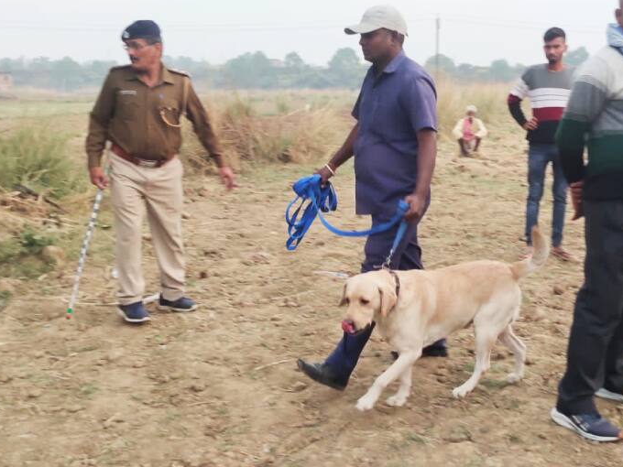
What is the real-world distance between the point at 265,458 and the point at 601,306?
70.4 inches

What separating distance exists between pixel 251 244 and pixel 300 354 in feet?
9.41

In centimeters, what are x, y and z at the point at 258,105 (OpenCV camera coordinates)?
(-94, -227, 1327)

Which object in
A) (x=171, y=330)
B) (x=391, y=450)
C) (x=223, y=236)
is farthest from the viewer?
(x=223, y=236)

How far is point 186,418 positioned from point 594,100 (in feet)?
8.64

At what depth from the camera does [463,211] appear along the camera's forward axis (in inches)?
362

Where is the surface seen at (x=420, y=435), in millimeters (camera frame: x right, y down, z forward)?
(553, 1029, 3819)

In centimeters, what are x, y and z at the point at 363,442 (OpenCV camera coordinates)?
(26, 105, 377)

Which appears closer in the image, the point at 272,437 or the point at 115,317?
the point at 272,437

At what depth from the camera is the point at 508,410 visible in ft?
13.3

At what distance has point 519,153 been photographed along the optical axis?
15229 millimetres

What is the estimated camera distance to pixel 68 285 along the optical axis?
6.19 meters

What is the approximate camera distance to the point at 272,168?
12.0 meters

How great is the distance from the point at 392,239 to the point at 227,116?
850 centimetres

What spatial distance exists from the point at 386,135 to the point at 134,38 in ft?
6.31

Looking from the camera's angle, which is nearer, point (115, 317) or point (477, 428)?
point (477, 428)

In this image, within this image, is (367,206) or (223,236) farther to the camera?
(223,236)

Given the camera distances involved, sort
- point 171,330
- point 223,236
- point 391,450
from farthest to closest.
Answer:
point 223,236 → point 171,330 → point 391,450

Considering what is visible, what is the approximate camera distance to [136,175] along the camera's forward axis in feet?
17.0

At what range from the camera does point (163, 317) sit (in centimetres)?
558

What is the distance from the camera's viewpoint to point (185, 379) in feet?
15.0

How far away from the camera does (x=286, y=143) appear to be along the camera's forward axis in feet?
40.9

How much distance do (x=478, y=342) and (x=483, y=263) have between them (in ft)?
1.50
